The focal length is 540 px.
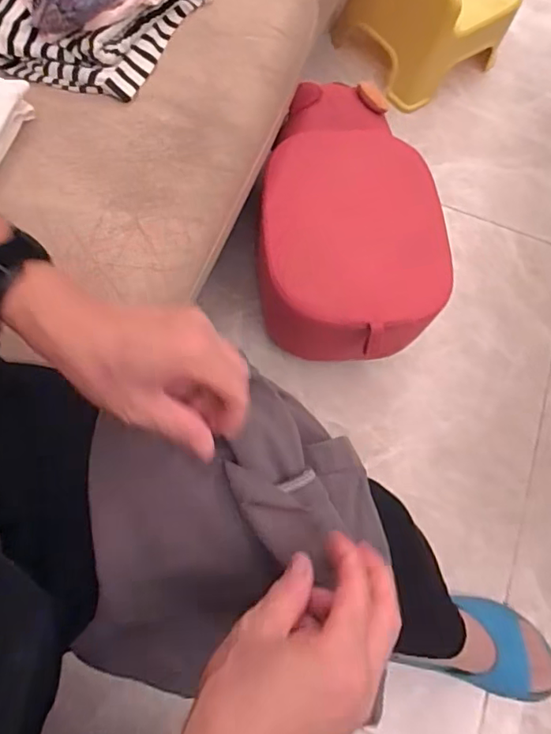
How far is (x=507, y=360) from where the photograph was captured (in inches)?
36.16

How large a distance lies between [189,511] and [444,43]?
0.955m

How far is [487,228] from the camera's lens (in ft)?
3.233

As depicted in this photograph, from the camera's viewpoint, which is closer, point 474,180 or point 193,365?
point 193,365

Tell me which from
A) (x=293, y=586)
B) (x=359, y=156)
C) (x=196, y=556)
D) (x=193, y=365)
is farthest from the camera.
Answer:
(x=359, y=156)

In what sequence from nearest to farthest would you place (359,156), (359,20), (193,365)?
(193,365)
(359,156)
(359,20)

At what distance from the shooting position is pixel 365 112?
0.750m

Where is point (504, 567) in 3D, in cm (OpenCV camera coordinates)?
(29.6, 25.3, 82.4)

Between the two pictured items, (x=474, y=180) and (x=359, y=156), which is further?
(x=474, y=180)

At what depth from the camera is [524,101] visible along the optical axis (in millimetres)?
1075

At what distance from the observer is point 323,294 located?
66.2 cm

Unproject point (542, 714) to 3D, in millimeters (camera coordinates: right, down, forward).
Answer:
(314, 406, 791)

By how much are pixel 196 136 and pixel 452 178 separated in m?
0.644

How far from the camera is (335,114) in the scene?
2.468 feet

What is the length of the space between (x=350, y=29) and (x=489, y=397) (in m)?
0.758

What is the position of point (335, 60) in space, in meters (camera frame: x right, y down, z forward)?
(0.132, -0.660, 1.086)

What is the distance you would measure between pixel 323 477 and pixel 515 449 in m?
0.553

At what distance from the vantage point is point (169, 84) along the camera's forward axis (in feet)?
1.727

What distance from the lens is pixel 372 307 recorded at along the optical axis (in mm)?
659

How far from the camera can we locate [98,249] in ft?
1.584

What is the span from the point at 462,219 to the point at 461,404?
0.337 m

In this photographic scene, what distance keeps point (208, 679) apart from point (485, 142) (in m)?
1.043

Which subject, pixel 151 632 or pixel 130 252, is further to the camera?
pixel 130 252
